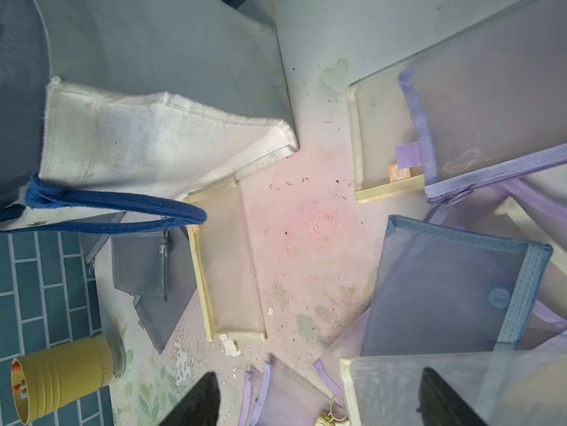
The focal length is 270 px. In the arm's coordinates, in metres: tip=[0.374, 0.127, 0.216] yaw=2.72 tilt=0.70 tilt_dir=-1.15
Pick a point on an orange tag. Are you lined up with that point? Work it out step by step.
Orange tag: at (398, 174)
Where the gripper would land if lowered straight down: (418, 284)
Error right in the picture ≈ -0.025 m
Error up in the picture ≈ 0.096 m
Picture right, in the arm's axes = (cos(yaw), sin(yaw)) = (cos(2.72), sin(2.72)) = (-0.912, 0.409)
Picture up, in the arm's axes = (-sin(yaw), cos(yaw)) = (-0.409, -0.912)
Move = error right * picture right + error up * picture up = -0.025 * (-0.912, 0.409) + 0.096 * (-0.409, -0.912) = (-0.016, -0.098) m
Goal = tip + move = (0.374, 0.127) + (-0.016, -0.098) = (0.358, 0.029) m
Distance to move = sqrt((-0.016)^2 + (-0.098)^2) = 0.099 m
Lined up (within 0.02 m)? 0.099 >= 0.02, so no
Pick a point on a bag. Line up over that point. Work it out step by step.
Bag: at (449, 304)
Where the gripper would land if lowered straight down: (418, 284)
Error right in the picture ≈ 0.025 m
Error up in the picture ≈ -0.014 m
Picture right, in the arm's axes = (cos(yaw), sin(yaw)) = (cos(2.72), sin(2.72)) = (-0.912, 0.409)
Picture up, in the arm's axes = (-sin(yaw), cos(yaw)) = (-0.409, -0.912)
Move = error right * picture right + error up * picture up = 0.025 * (-0.912, 0.409) + (-0.014) * (-0.409, -0.912) = (-0.017, 0.023) m
Goal = tip + move = (0.374, 0.127) + (-0.017, 0.023) = (0.357, 0.150) m
Distance to move = sqrt((-0.017)^2 + 0.023^2) = 0.029 m
Already lined up (within 0.02 m)? 0.029 >= 0.02, so no
